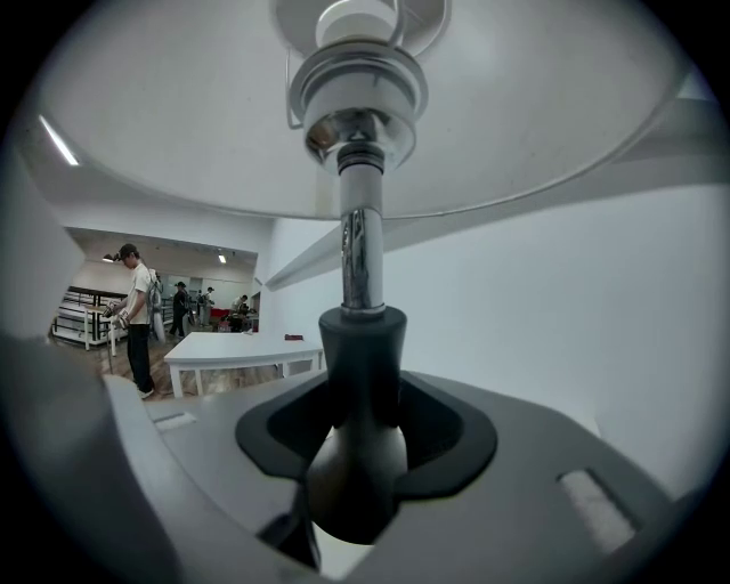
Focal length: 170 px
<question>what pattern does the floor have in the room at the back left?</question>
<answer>wood-plank pattern</answer>
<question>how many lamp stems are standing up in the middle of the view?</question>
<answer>There is one lamp stem.</answer>
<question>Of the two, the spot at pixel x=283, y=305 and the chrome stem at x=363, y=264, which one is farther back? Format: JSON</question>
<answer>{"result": "spot at pixel x=283, y=305"}</answer>
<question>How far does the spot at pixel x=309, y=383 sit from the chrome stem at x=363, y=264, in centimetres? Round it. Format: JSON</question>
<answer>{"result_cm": 7}</answer>
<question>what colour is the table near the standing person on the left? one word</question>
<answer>White</answer>
